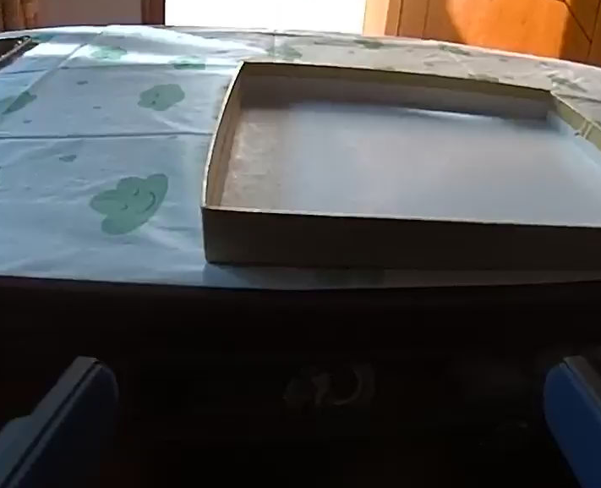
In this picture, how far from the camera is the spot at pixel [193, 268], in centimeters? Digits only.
24.4
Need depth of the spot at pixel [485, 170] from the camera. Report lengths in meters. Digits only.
0.356
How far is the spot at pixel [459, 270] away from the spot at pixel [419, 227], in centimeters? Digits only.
3.6
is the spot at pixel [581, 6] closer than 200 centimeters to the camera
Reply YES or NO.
YES
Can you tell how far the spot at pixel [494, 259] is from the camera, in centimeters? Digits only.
25.6
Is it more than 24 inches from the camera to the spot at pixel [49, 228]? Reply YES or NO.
NO
